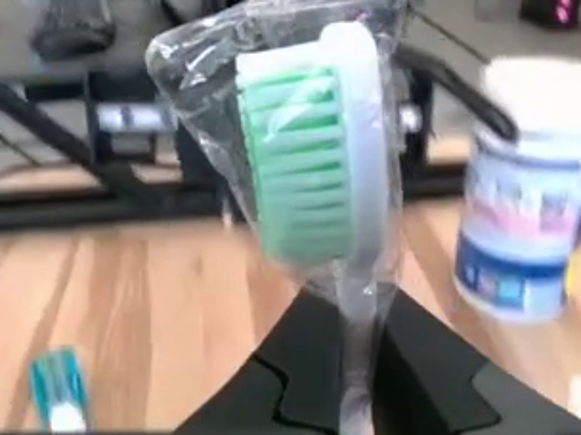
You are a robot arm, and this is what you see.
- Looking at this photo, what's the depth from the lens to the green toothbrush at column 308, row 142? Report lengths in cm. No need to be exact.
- Around 8 cm.
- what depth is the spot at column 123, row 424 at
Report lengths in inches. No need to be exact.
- About 18 in from the camera.
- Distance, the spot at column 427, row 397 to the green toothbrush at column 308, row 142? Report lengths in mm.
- Close to 36 mm.
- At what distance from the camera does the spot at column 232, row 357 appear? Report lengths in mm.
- I'd say 527 mm.
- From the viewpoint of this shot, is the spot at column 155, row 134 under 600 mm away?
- Yes
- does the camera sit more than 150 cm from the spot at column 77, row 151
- No
